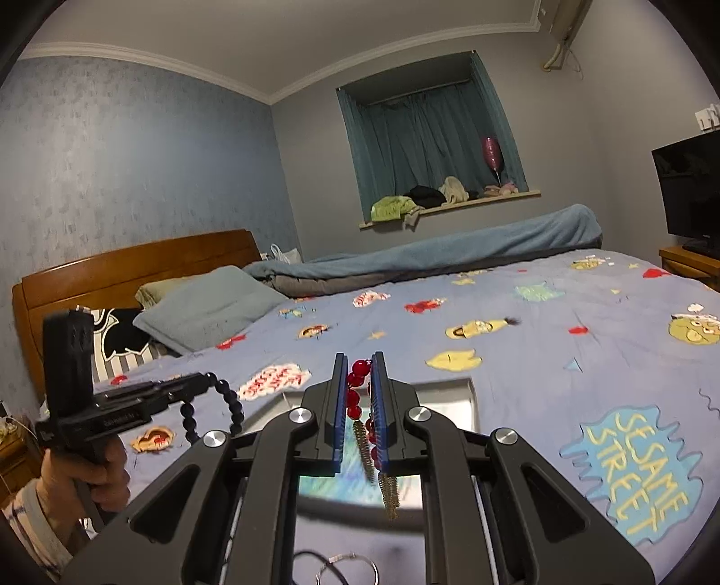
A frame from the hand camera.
Compared with pixel (268, 398), pixel (442, 275) is farther from the lens by 65.5 cm.
In camera coordinates, pixel (230, 230) has a depth of 179.4 cm.
In camera coordinates, pixel (476, 103) has a depth of 217.5 cm.
The distance between the lens and pixel (322, 533) is 17.1 cm.
Going straight from pixel (476, 103) to pixel (442, 275) covers 235.7 cm.
In camera coordinates, pixel (176, 373) has a depth of 66.3 cm.
